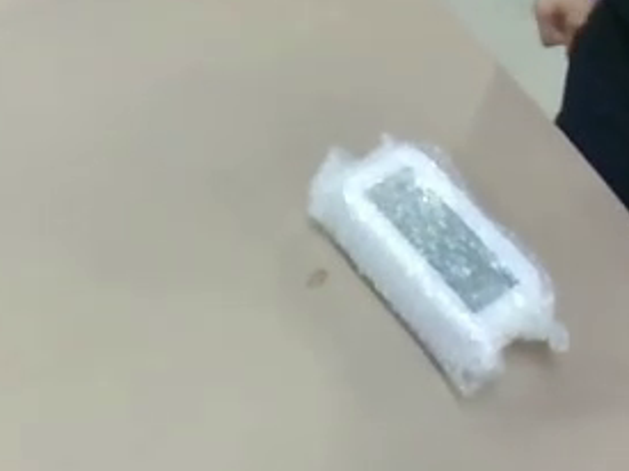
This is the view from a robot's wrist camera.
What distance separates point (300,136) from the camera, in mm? Around 620 mm
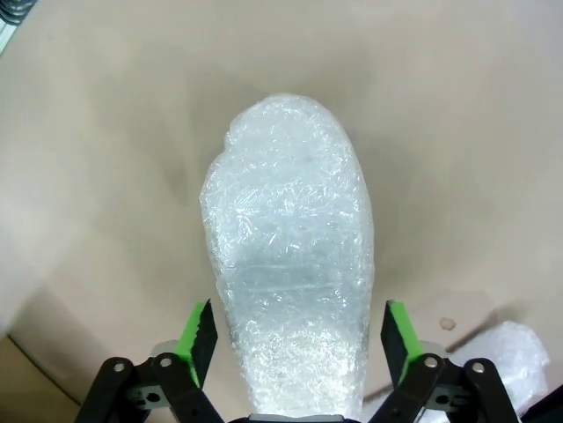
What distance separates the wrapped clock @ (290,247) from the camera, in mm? Around 112 mm
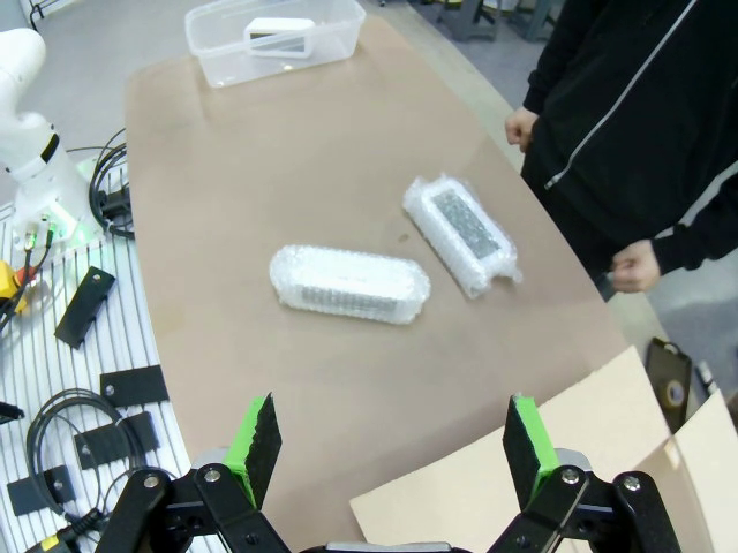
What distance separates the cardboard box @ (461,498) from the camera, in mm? Around 322 mm
